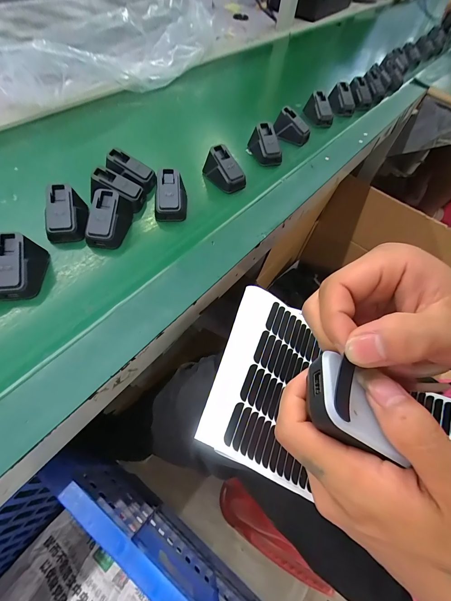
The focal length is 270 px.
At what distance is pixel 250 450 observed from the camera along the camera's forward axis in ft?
0.767

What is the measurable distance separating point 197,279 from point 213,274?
0.82 inches

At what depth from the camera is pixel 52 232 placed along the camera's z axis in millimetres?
321

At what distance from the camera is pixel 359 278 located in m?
0.146

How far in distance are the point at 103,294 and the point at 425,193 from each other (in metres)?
1.737

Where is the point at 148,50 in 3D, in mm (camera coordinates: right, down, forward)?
(-174, -566, 603)

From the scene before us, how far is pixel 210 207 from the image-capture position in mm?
392

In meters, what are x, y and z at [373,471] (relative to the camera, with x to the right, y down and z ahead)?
(0.067, 0.077, 0.120)

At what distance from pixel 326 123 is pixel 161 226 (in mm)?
410

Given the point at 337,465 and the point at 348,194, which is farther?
the point at 348,194

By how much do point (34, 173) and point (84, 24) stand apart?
1.098ft

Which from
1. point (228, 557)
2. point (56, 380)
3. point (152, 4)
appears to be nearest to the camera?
point (56, 380)

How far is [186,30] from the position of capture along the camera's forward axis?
657mm

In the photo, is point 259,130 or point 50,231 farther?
point 259,130

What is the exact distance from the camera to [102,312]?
0.287m

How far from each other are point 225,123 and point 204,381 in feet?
2.418

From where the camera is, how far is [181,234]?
366 mm

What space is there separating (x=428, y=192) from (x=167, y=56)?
1450 millimetres

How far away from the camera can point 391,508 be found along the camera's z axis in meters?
0.114

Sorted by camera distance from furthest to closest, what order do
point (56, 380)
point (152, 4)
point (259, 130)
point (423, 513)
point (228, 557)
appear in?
point (228, 557)
point (152, 4)
point (259, 130)
point (56, 380)
point (423, 513)

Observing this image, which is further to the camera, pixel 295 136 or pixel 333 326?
pixel 295 136

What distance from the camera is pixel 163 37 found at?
62.4 centimetres

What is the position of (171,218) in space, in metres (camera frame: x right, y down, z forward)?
(-0.074, -0.112, 0.366)
